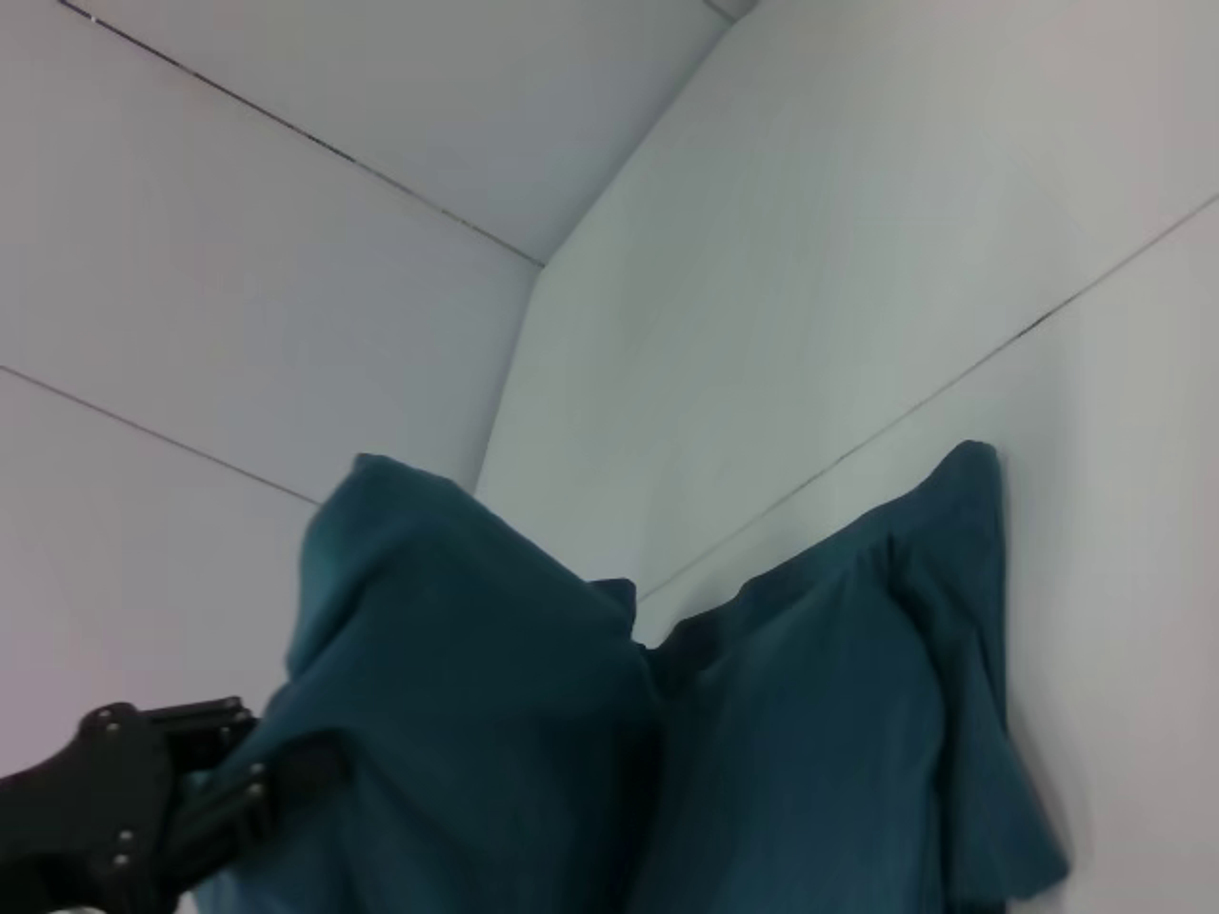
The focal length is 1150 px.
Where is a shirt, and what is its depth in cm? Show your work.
Position in the image: (802, 724)
Endpoints: (286, 677), (1004, 677)
Size in the image = 1004 - 286 = 718 px
Physical size ≈ 25.9 cm
Depth = focal length * physical size / size in the image = 1150 * 25.9 / 718 = 41.5 cm
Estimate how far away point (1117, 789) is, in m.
0.317
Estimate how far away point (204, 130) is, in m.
1.128
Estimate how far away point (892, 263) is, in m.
0.571
